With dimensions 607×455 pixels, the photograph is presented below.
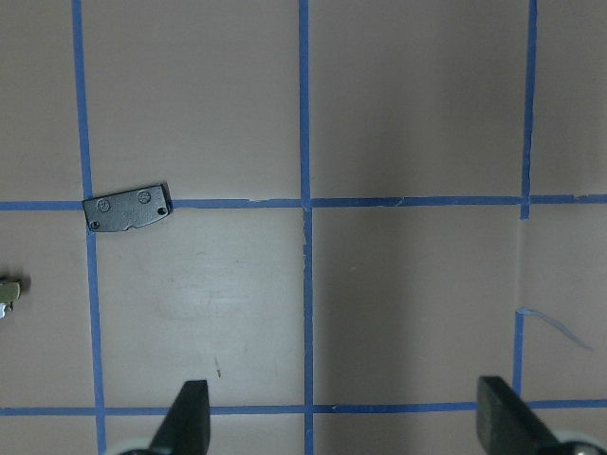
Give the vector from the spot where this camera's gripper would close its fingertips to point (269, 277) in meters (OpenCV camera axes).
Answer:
(-0.053, -0.004, 0.333)

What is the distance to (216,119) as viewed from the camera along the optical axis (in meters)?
0.474

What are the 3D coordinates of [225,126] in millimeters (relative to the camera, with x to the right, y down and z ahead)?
(-87, -111, 475)

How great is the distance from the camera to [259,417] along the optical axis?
20.07 inches

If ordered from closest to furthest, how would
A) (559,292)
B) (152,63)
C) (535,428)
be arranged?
(535,428), (152,63), (559,292)

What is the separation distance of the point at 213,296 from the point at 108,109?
232 mm

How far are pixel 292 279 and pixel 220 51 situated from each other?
258 mm

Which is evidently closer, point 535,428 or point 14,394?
point 535,428

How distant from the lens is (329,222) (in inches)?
19.19

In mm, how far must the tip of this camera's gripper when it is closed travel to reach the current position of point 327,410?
382

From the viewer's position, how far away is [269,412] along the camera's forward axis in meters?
0.509

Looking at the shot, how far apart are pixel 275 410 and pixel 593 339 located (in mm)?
375

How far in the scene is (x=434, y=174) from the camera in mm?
483

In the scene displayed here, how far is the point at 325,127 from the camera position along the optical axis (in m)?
0.477

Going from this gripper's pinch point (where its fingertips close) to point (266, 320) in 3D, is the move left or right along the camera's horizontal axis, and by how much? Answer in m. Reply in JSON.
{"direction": "left", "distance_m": 0.058}

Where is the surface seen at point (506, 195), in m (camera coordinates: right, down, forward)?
(0.222, -0.037, 0.486)

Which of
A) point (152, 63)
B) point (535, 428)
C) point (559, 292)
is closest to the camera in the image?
point (535, 428)

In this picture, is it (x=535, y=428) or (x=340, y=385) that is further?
(x=340, y=385)

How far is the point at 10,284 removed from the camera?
472 mm

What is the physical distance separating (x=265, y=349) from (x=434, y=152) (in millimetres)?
291

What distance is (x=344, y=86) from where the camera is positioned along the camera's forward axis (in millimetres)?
472

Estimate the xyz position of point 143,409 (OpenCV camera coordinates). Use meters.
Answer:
(-0.187, 0.208, 0.507)

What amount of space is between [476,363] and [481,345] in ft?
0.072

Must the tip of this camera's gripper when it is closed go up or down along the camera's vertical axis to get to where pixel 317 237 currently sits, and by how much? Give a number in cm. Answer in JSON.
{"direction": "up", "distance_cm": 4.8}

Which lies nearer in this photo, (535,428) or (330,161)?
(535,428)

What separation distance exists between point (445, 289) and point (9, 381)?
50.9cm

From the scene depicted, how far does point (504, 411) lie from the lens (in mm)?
125
